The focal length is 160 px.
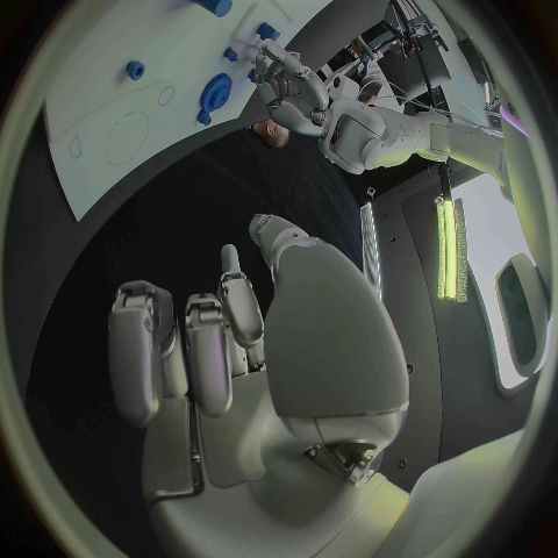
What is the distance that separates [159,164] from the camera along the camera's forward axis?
22.2cm

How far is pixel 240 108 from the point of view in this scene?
0.958 ft

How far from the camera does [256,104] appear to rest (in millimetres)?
363

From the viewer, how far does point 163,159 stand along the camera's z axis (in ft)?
0.730

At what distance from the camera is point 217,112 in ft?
0.773

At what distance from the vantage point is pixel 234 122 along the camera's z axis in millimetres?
355

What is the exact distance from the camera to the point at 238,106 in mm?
279

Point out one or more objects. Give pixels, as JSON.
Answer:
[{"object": "board", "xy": [140, 128]}]

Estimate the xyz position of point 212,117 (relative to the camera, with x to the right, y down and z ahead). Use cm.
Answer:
(-12.6, -25.9, 23.6)

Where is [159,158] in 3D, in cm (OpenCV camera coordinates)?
(-21.3, -17.8, 21.1)

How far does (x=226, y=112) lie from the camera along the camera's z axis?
260 mm
